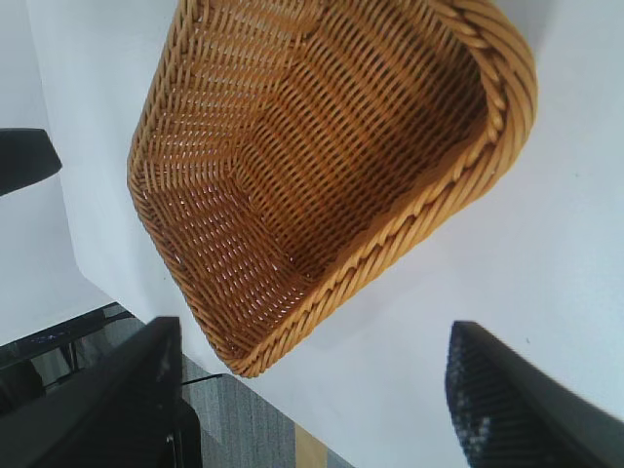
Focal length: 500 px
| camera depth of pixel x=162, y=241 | 35.9 centimetres. |
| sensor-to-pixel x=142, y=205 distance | 36.2 centimetres. |
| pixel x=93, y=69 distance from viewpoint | 57.6 centimetres. |
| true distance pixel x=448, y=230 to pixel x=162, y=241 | 19.8 centimetres. |
